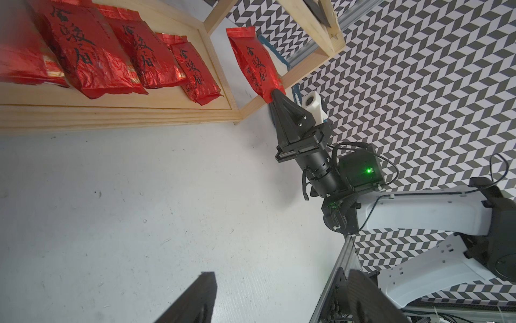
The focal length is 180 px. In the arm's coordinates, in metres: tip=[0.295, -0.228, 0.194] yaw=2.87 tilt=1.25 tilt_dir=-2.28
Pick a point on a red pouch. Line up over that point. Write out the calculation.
Red pouch: at (201, 89)
Where the gripper would land: (140, 285)
Offset right in the picture ~ -0.021 m (measured in the arm's xy plane; from this camera angle, the point appears right of the landing spot)
Offset up in the picture ~ 0.237 m
Picture right, in the arm's axes = (cos(yaw), sin(yaw)) = (cos(2.87), sin(2.87)) = (-0.963, 0.268)
Picture up, in the arm's axes = (-sin(yaw), cos(yaw)) = (-0.268, -0.963)
Move = offset right * picture right + offset up * picture up = -0.021 * (-0.963, 0.268) + 0.237 * (-0.268, -0.963) = (-0.043, -0.234) m
New position = tip + move = (0.295, -0.228) + (-0.043, -0.234) = (0.252, -0.462) m
Length of the move = sqrt((-0.043)**2 + (-0.234)**2) = 0.238 m
Already lined up (within 0.02 m)? 0.238 >= 0.02, so no
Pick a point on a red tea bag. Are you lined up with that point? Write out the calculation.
Red tea bag: at (253, 58)
Where the gripper would land: (140, 285)
Offset right in the picture ~ 0.006 m
Offset up in the picture ~ 0.264 m
Picture right, in the arm's axes = (cos(yaw), sin(yaw)) = (cos(2.87), sin(2.87)) = (-0.963, 0.268)
Picture up, in the arm's axes = (-sin(yaw), cos(yaw)) = (-0.268, -0.963)
Move = offset right * picture right + offset up * picture up = 0.006 * (-0.963, 0.268) + 0.264 * (-0.268, -0.963) = (-0.077, -0.253) m
New position = tip + move = (0.295, -0.228) + (-0.077, -0.253) = (0.218, -0.481) m
Length of the move = sqrt((-0.077)**2 + (-0.253)**2) = 0.264 m
Lined up (within 0.02 m)? 0.264 >= 0.02, so no
